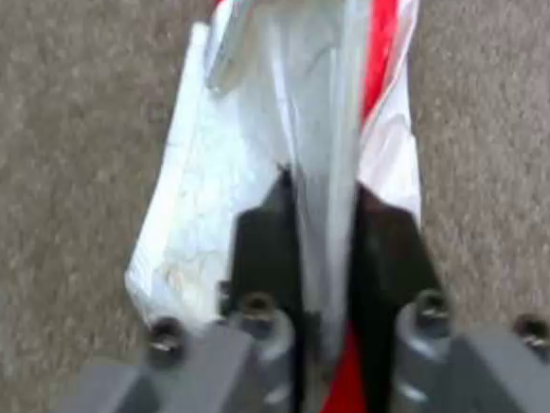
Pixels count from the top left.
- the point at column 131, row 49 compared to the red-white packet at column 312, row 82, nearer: the red-white packet at column 312, row 82
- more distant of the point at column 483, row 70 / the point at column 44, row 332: the point at column 483, row 70
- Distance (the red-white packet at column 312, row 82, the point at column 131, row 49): 0.061 meters
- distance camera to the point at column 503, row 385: 0.066 meters
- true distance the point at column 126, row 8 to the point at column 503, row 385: 0.131 meters
